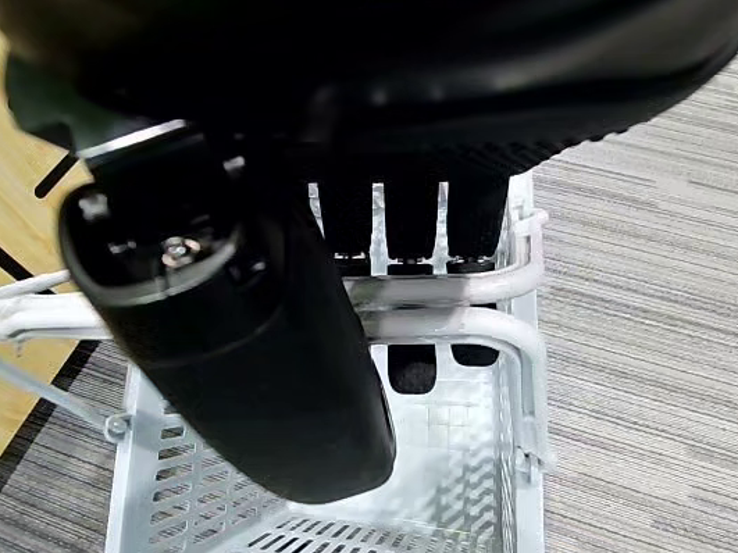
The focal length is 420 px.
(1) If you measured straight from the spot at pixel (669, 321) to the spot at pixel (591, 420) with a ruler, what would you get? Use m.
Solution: ~0.244 metres
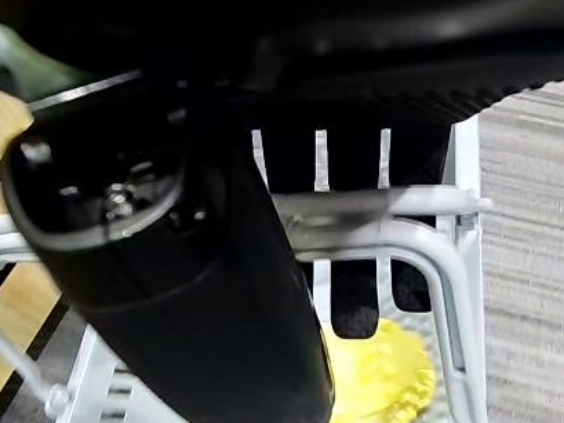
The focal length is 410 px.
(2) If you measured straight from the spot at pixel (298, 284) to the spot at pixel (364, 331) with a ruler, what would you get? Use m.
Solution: ~0.052 metres
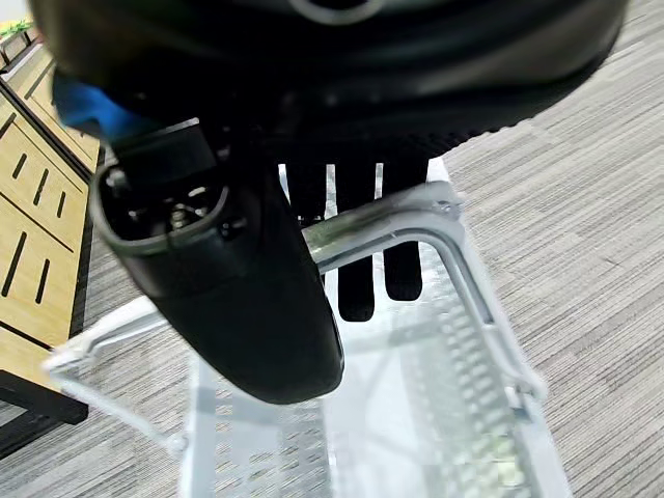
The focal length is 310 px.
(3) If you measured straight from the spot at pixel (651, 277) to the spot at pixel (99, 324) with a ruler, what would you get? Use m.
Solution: ~0.988 metres
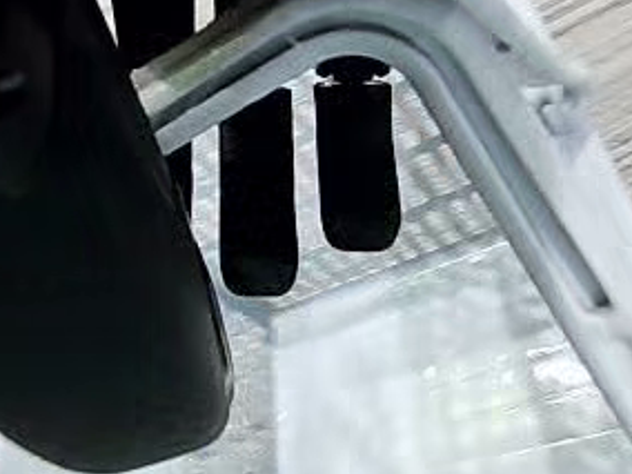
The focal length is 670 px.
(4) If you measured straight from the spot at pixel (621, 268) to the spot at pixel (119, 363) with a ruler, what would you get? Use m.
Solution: ~0.073 metres
